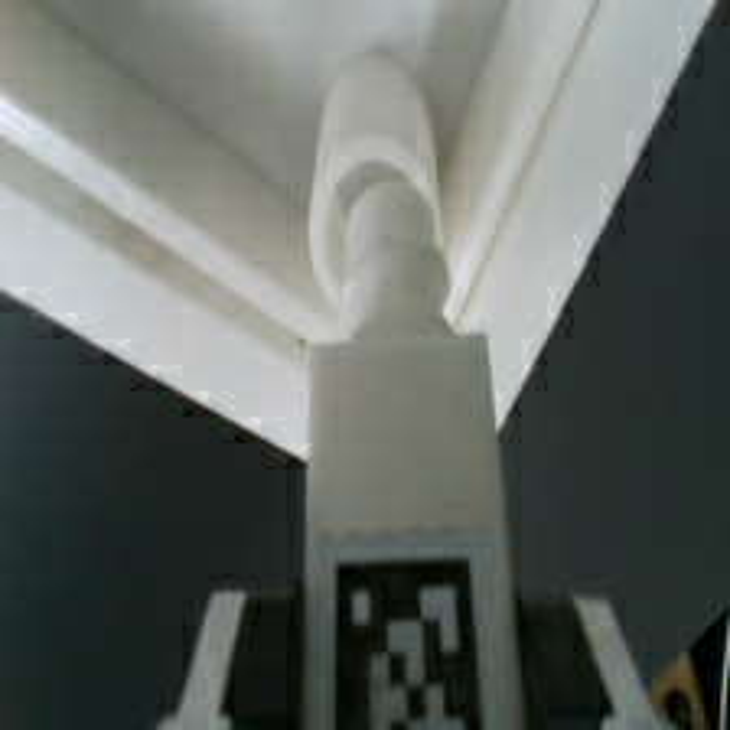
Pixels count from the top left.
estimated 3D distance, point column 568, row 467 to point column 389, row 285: 0.13 m.
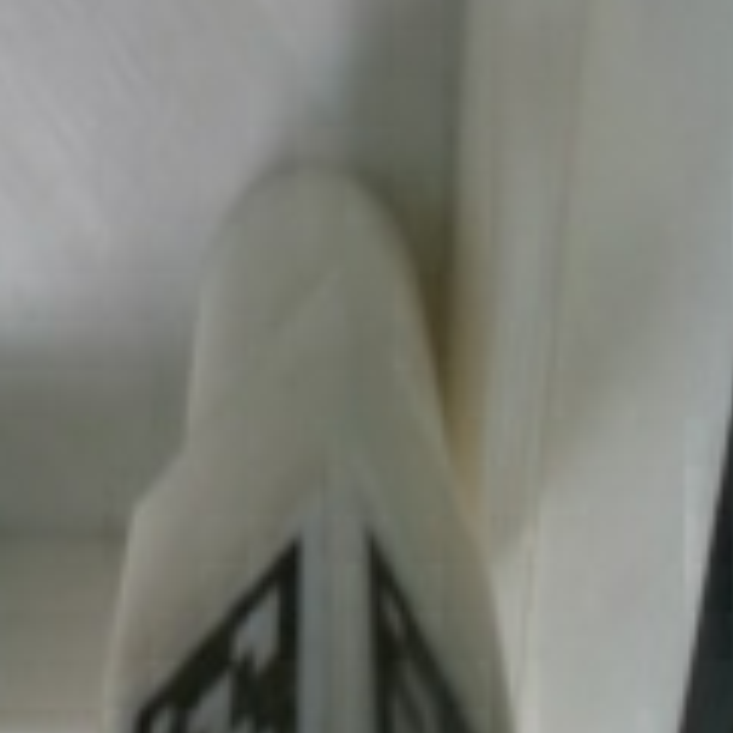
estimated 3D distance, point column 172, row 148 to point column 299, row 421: 0.05 m.
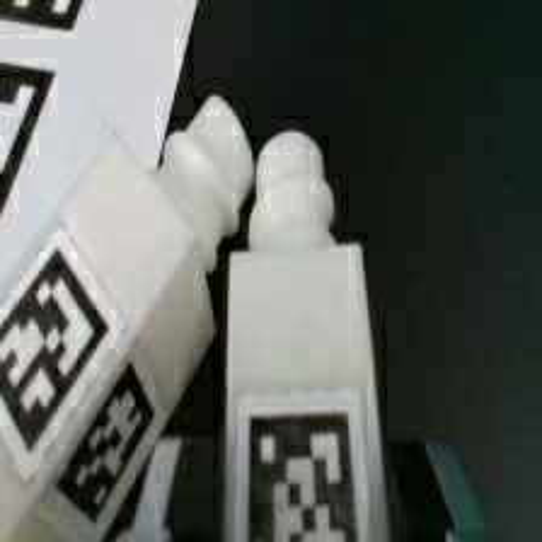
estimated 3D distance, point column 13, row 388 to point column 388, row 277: 0.10 m.
